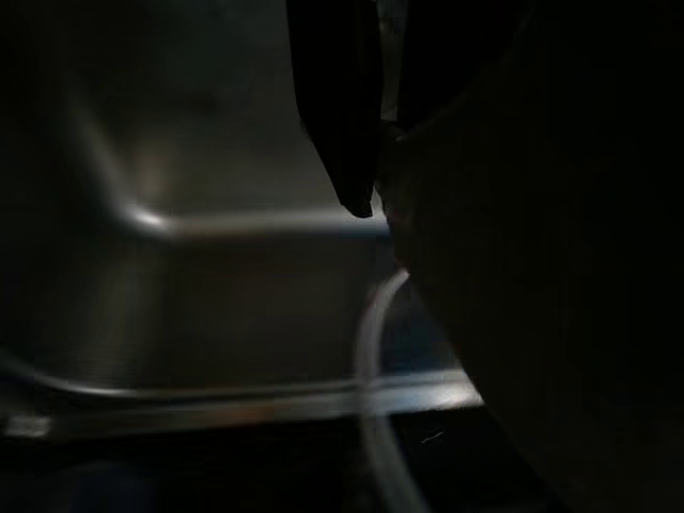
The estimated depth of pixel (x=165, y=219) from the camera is 40 cm.
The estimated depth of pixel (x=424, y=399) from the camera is 36 cm.
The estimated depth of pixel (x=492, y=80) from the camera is 6 cm.
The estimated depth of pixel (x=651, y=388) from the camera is 5 cm.
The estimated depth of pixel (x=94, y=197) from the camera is 36 cm.
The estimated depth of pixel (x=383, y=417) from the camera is 35 cm.
